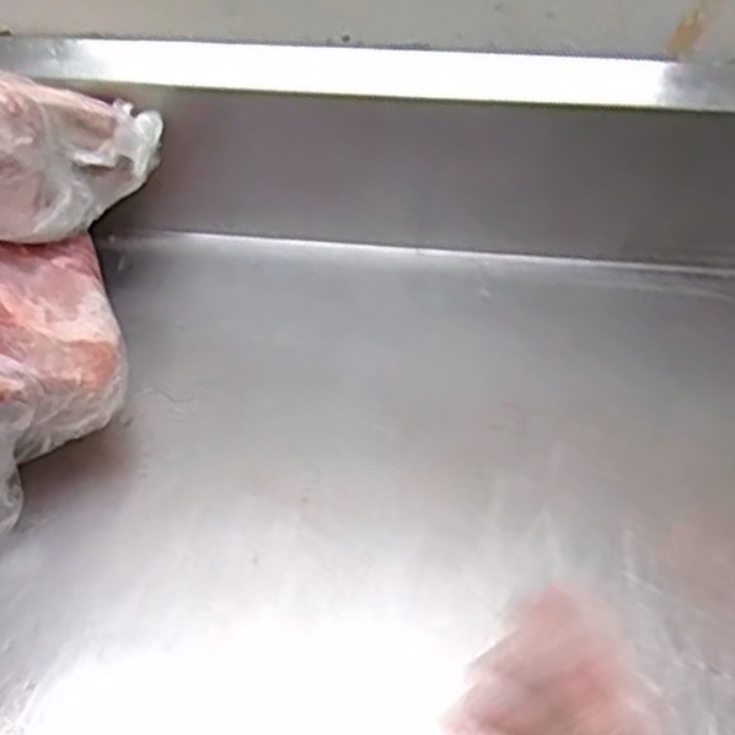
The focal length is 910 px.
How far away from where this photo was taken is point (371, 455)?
79.2 cm

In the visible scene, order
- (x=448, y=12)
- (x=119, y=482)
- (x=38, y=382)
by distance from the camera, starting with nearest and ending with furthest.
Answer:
(x=38, y=382)
(x=119, y=482)
(x=448, y=12)

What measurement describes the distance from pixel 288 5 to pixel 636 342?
1.520 ft

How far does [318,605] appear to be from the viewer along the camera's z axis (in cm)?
68.4

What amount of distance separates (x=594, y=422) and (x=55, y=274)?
19.48 inches

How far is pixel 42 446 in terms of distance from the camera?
2.327ft

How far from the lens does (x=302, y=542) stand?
72.1 cm

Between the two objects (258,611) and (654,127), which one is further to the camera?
(654,127)

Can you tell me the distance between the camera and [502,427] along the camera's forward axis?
2.729ft

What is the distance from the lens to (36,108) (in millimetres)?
748

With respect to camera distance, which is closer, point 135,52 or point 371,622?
point 371,622

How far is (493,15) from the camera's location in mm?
898

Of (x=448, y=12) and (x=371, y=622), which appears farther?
(x=448, y=12)

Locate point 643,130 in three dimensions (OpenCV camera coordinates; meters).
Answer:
(0.258, -0.227, 0.956)

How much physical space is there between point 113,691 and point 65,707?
0.113 ft

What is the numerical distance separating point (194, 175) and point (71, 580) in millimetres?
479

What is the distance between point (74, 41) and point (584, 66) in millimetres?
497

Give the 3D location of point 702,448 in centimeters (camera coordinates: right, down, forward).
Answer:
(27.8, 7.1, 84.0)

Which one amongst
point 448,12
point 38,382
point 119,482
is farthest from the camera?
point 448,12

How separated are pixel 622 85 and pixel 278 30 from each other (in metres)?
0.331

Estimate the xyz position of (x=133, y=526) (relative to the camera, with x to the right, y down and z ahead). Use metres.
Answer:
(-0.190, 0.129, 0.712)

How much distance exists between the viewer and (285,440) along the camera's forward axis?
79.7 cm

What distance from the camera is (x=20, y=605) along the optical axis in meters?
0.652
